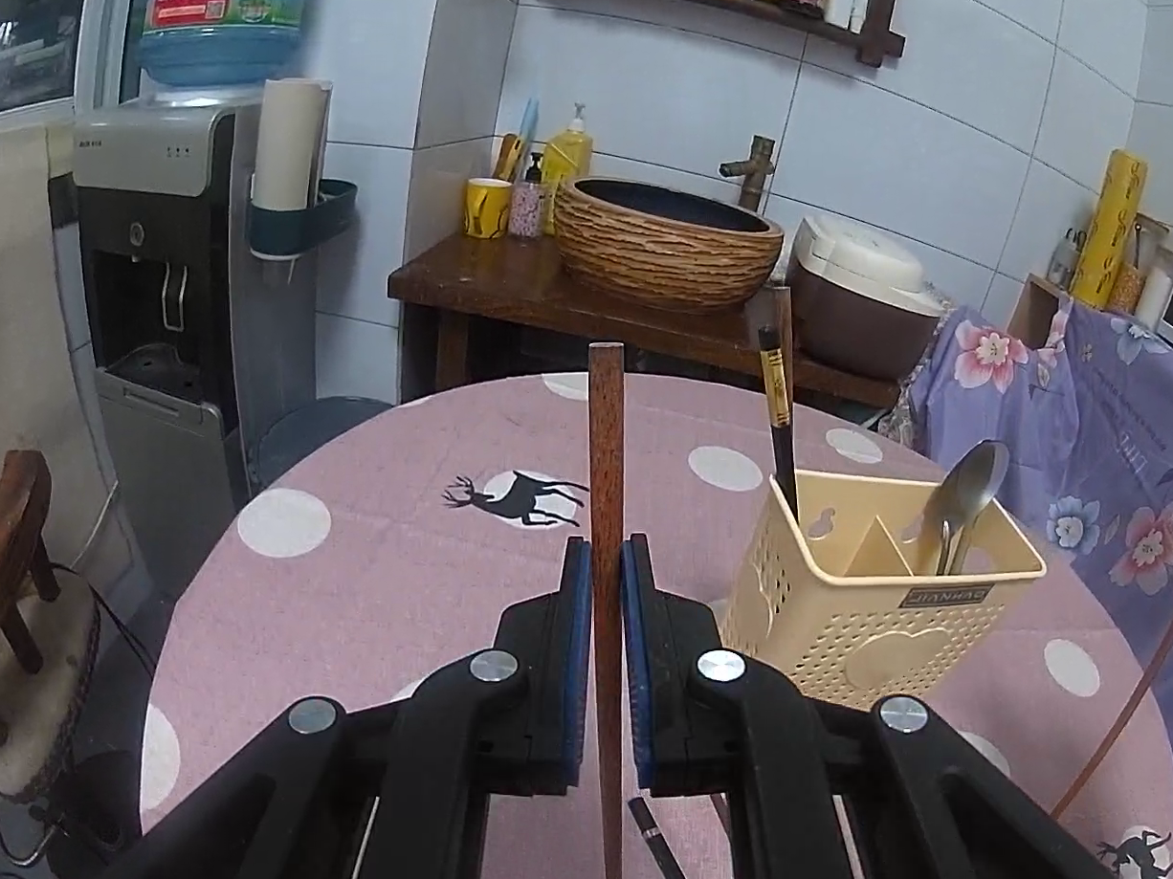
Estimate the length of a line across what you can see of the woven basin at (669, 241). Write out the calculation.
Physical span: about 34.6 cm
Opposite edges: (552, 223), (771, 273)
Apparent span = sqrt((771 - 552)^2 + (273 - 223)^2) = 225 px
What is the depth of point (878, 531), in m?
0.27
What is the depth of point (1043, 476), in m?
0.78
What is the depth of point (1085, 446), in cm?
83.6
